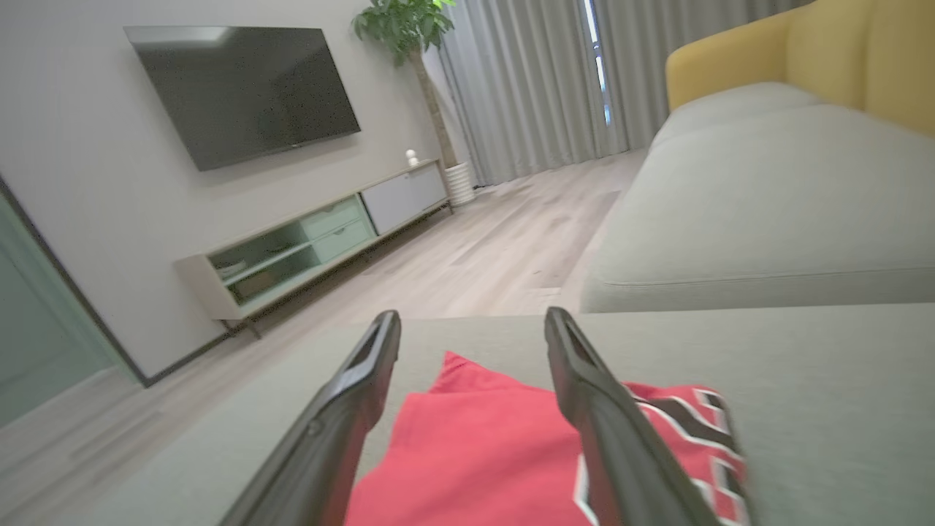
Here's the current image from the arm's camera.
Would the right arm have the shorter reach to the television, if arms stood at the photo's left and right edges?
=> no
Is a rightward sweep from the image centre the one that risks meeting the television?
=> no
